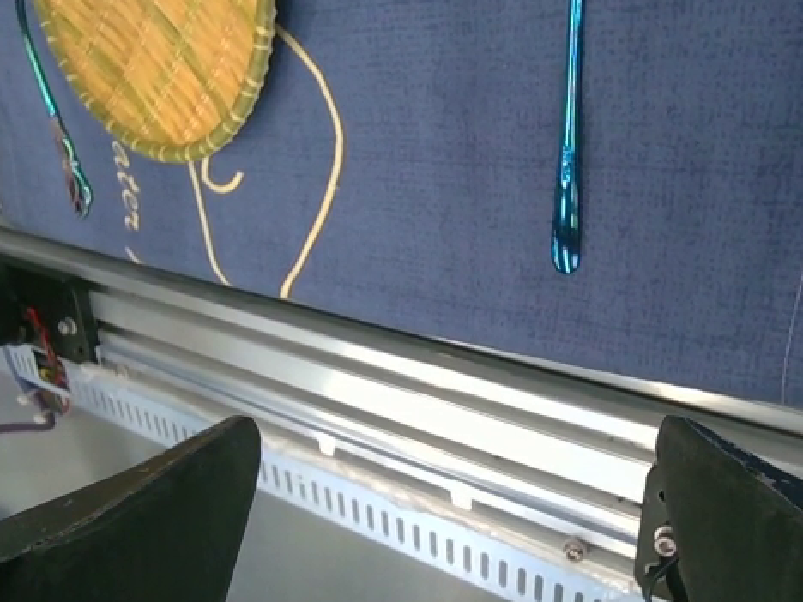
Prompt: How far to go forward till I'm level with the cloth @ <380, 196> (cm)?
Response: 16.4

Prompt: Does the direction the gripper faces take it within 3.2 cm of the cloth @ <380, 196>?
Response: no

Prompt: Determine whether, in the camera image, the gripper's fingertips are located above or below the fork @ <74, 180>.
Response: below

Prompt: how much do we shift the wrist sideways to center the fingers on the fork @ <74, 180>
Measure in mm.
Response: 255 to the left

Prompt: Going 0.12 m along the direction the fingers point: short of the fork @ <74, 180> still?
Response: yes

